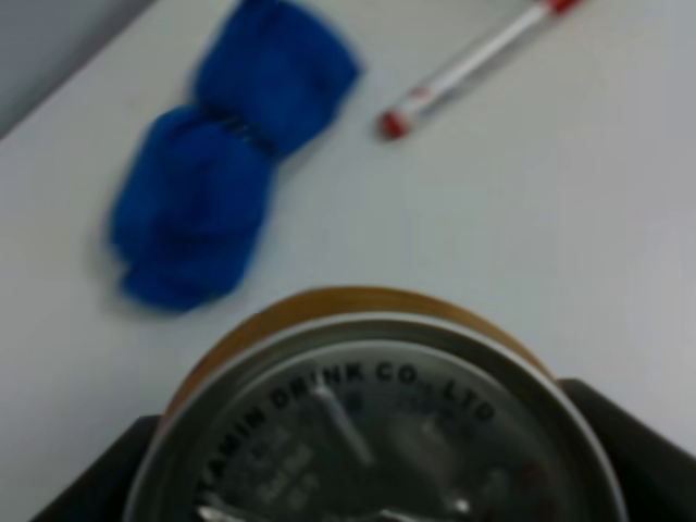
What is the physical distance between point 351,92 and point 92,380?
18.8 cm

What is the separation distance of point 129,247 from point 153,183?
0.092ft

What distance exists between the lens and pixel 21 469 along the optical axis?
12.20 inches

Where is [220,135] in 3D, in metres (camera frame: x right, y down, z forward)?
(-0.057, -0.054, 0.279)

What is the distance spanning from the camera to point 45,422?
314 millimetres

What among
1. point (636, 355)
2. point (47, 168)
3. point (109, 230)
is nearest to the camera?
point (109, 230)

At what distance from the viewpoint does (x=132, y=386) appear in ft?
1.03

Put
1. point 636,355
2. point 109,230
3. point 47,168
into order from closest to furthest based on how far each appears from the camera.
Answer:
point 109,230 → point 636,355 → point 47,168

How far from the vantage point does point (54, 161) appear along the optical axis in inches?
13.36

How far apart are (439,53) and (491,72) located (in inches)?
1.08

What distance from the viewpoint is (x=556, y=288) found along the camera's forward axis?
31.1 centimetres

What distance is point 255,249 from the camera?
0.967 ft

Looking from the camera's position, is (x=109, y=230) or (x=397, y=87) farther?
(x=397, y=87)

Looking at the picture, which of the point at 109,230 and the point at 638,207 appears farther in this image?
the point at 638,207

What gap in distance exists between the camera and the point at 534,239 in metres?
0.32

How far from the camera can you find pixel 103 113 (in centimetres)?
34.3

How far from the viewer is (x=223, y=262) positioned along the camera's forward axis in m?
0.28

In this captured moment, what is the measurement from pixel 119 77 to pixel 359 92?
0.414 ft

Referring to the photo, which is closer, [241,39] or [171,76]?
[241,39]

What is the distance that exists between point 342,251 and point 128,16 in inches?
6.82

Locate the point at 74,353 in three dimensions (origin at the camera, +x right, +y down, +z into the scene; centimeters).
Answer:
(-13.5, 4.3, 32.0)

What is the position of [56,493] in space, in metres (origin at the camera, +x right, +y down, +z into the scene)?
(-0.138, 0.106, 0.308)

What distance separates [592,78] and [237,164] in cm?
18.2
